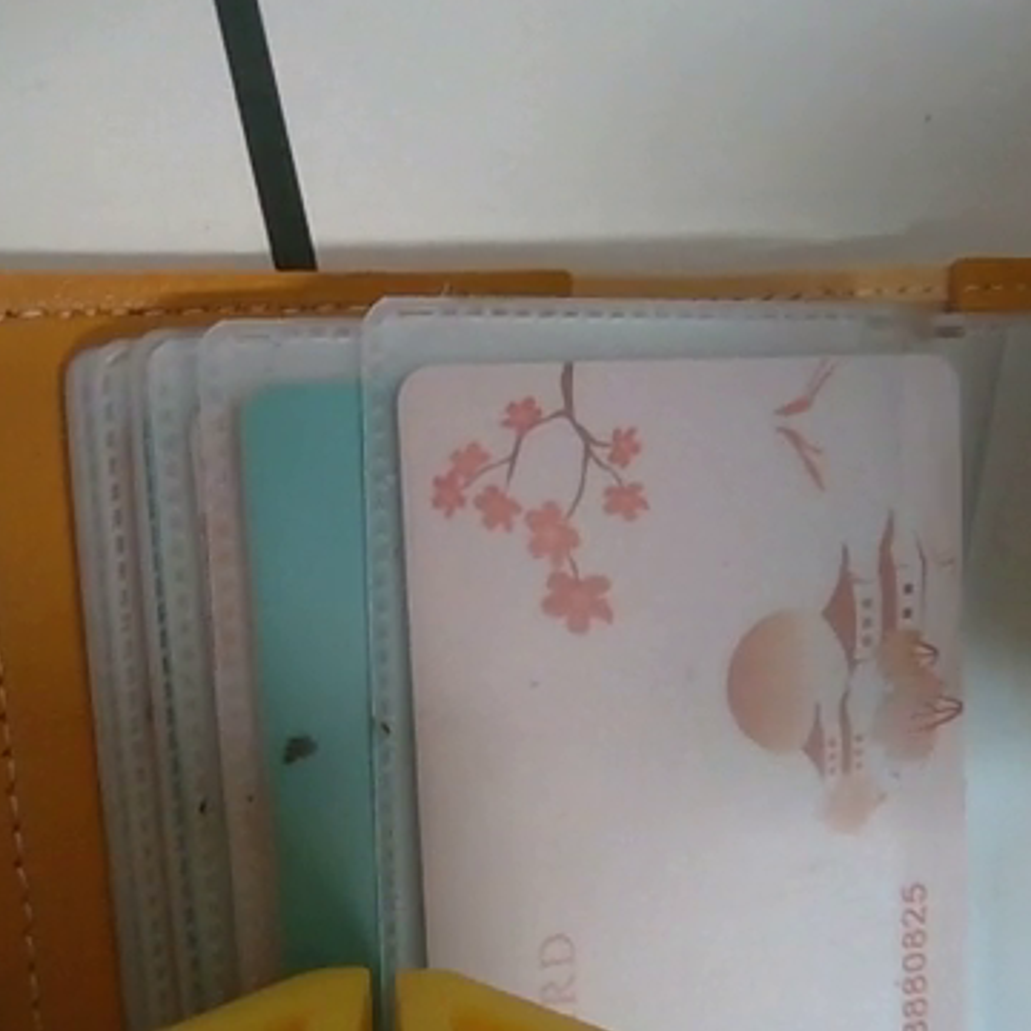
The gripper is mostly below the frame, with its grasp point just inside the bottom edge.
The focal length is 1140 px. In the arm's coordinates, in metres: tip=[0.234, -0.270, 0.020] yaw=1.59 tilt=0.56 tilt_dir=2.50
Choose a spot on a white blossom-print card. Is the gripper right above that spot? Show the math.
White blossom-print card: pixel (680, 571)
Spot straight below the gripper: (334, 972)
Offset right in the image: about 0.026 m
Offset up in the image: about 0.038 m
Image right, in the arm's axes = (cos(yaw), sin(yaw)) = (cos(1.59), sin(1.59)) = (-0.019, 1.000)
Image up, in the arm's axes = (-sin(yaw), cos(yaw)) = (-1.000, -0.019)
Move = offset right * image right + offset up * image up = 0.026 * (-0.019, 1.000) + 0.038 * (-1.000, -0.019) = (-0.038, 0.025) m
New position = tip + move = (0.234, -0.270) + (-0.038, 0.025) = (0.196, -0.245) m
Distance to move = sqrt((-0.038)^2 + 0.025^2) = 0.045 m
Lined up (within 0.02 m)? 0.045 >= 0.02, so no
